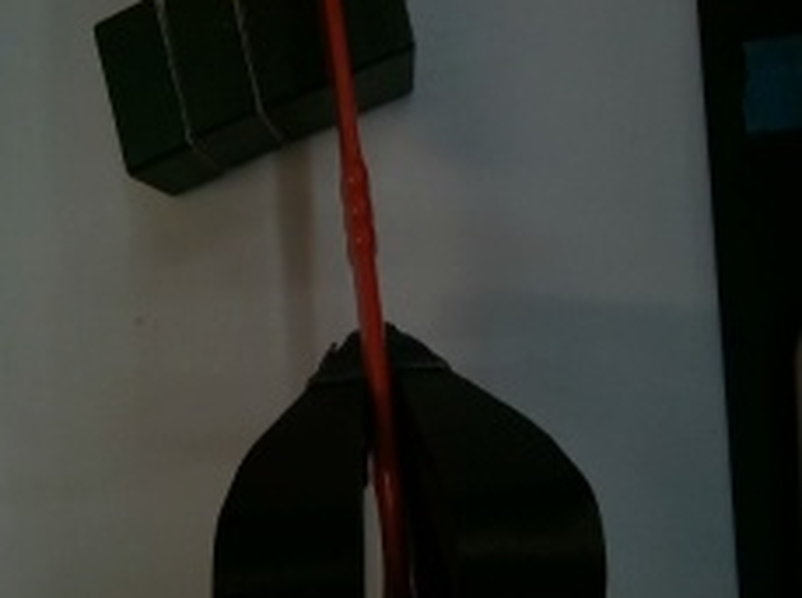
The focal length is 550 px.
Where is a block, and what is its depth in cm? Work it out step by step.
Location: (145, 110)
Endpoints: (114, 113), (177, 91)
Apparent size = √((177 − 114)² + (113 − 91)²) = 67 px
True size ≈ 1.9 cm
Depth = focal length × true size ÷ apparent size = 550 × 1.9 ÷ 67 = 15.6 cm
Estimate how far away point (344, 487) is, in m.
0.078
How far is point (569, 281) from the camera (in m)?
0.189
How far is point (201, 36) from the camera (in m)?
0.152
